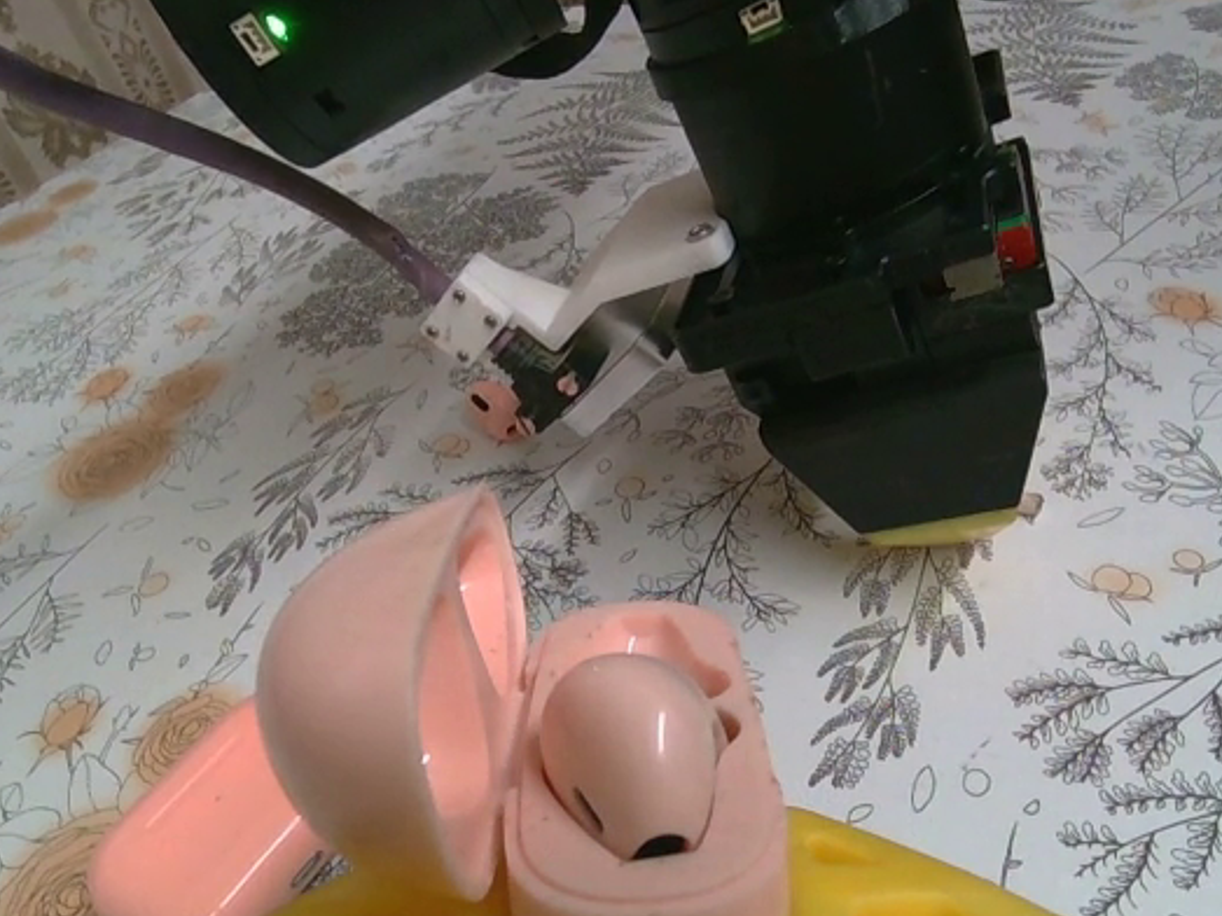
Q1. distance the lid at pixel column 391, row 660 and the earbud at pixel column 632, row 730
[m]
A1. 0.017 m

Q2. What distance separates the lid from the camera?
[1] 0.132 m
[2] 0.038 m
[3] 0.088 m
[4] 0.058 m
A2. 4

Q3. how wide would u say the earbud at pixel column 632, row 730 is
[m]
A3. 0.013 m

